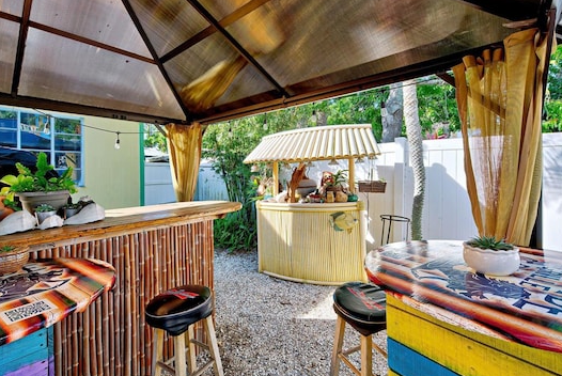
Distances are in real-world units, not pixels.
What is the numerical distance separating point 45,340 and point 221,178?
6.64 metres

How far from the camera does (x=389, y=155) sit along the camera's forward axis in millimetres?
5265

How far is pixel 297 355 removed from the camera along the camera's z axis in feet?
8.46

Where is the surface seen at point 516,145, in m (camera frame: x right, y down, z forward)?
(1.51, -0.27, 1.88)

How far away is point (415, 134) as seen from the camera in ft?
16.5

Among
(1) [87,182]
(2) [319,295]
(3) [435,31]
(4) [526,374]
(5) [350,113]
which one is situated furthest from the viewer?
(5) [350,113]

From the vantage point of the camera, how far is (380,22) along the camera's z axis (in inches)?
85.1

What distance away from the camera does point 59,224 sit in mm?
1620

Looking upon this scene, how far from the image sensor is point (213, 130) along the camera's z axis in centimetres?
699

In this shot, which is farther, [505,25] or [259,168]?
[259,168]

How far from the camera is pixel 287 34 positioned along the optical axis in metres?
2.51

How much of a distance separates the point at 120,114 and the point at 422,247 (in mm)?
3727

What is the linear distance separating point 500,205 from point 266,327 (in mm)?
2458

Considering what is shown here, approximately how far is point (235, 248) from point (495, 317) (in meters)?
5.94

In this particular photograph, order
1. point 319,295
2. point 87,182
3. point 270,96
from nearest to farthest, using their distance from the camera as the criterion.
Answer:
point 270,96
point 319,295
point 87,182

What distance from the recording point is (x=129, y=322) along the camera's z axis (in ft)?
6.67

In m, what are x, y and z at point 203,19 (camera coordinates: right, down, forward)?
(-0.73, -1.55, 2.53)

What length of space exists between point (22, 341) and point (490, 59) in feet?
9.70

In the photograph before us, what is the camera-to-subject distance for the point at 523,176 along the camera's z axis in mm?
1869

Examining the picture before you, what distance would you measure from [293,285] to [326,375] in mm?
1982

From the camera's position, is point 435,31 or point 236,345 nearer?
point 435,31

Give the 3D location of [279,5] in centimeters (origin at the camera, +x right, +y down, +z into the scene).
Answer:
(-2, -146, 224)

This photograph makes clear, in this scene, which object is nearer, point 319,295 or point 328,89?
point 328,89
